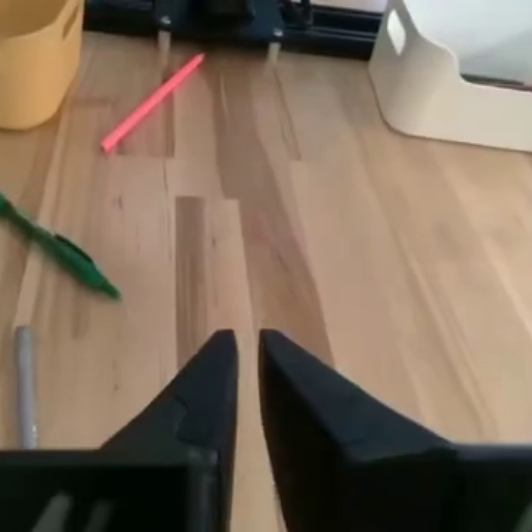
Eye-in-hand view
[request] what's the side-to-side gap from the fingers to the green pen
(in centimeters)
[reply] left 9.9
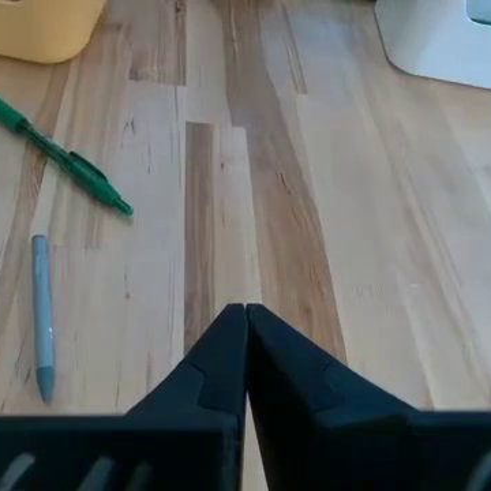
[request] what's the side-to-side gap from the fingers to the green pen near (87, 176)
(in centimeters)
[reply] left 8.3
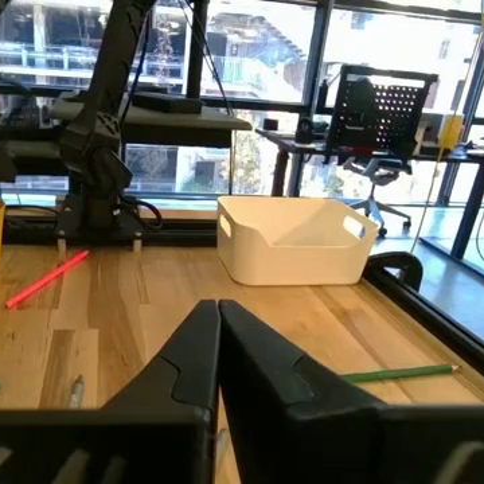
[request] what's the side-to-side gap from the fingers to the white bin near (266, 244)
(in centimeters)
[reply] right 9.3
